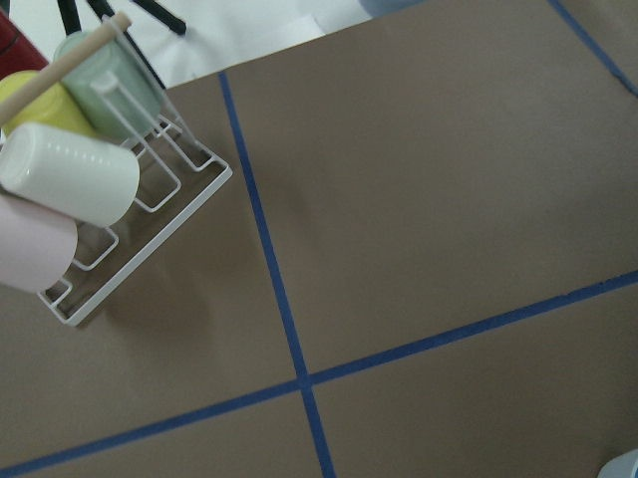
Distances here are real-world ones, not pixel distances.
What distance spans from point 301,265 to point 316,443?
0.15m

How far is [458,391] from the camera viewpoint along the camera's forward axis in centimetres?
36.7

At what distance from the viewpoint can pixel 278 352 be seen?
400mm

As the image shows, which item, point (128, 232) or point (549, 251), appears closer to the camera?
point (549, 251)

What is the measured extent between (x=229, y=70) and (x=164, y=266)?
238 mm

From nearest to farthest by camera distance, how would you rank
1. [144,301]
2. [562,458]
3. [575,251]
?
[562,458], [575,251], [144,301]

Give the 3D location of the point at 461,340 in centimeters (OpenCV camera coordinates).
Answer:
(11.6, 8.1, 38.0)

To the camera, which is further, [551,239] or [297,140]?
[297,140]

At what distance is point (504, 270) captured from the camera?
1.298ft

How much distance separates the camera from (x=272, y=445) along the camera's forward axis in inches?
14.70

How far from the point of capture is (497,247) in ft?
1.33

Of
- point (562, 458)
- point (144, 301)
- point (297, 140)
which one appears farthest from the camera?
point (297, 140)

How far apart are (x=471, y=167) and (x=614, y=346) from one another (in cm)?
19.0

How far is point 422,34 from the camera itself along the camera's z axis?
0.50 metres

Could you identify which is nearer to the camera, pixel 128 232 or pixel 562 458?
pixel 562 458

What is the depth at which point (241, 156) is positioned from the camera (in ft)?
1.57

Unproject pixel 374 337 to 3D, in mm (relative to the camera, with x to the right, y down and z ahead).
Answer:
(46, 81, 392)

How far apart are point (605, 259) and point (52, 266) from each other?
1.453 feet

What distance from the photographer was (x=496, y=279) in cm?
39.4

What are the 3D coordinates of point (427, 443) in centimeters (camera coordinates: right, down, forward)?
(8.3, 15.6, 35.7)

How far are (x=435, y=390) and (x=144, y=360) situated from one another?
0.25m

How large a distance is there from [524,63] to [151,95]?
36.3cm

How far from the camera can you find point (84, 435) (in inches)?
15.74
